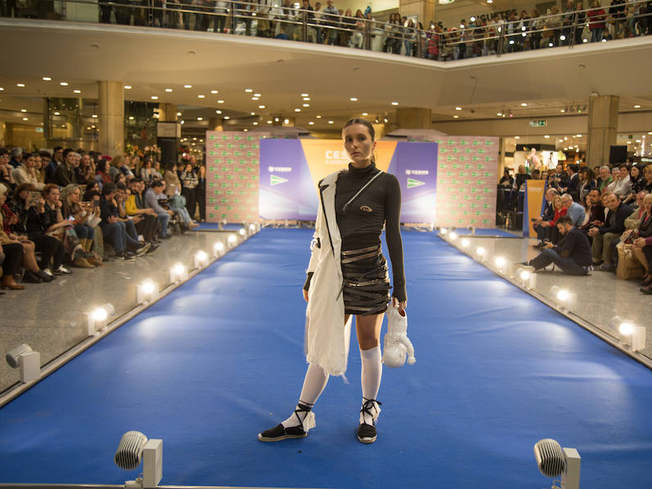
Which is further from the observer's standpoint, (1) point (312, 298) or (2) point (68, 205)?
(2) point (68, 205)

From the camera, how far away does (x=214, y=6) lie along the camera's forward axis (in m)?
15.1

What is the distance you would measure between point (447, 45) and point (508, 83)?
6.84 ft

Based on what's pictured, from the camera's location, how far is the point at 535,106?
22241 millimetres

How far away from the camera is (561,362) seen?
174 inches

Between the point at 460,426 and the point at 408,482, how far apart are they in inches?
28.4

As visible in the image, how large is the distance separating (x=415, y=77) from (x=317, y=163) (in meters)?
5.66

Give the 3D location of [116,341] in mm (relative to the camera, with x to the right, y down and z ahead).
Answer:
(-1589, 731, 4698)

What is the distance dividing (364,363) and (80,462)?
4.41ft

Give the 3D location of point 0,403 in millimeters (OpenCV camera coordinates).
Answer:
(-1756, 855, 3357)

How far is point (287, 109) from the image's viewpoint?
25.5 meters

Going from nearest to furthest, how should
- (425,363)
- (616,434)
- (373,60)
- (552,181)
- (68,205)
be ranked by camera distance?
(616,434) → (425,363) → (68,205) → (552,181) → (373,60)

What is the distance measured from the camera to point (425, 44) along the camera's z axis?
17613mm

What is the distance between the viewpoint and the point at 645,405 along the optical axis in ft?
11.8

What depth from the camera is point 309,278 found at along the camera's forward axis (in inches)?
118

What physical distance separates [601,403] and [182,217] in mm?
10091

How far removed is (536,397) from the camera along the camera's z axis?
3.69 meters

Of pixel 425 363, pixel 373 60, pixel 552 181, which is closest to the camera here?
pixel 425 363

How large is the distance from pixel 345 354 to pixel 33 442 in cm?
153

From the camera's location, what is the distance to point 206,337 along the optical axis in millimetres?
4875

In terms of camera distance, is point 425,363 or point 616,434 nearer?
point 616,434

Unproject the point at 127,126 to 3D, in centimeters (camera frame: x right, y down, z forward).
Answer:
(-784, -466, 2452)
